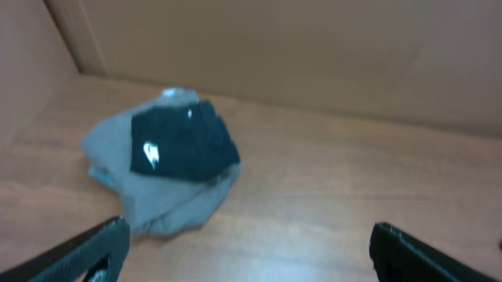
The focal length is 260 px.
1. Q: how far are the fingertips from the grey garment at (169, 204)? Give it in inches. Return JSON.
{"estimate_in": 15.6}
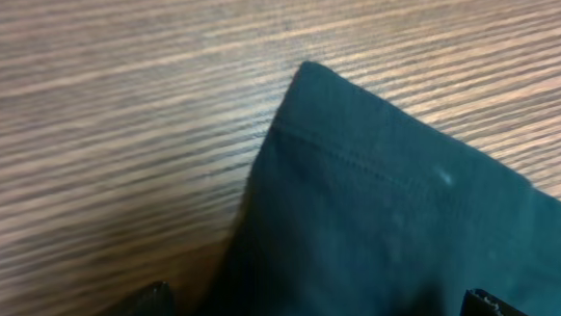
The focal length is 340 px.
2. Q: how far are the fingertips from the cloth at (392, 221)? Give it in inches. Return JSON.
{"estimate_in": 1.6}
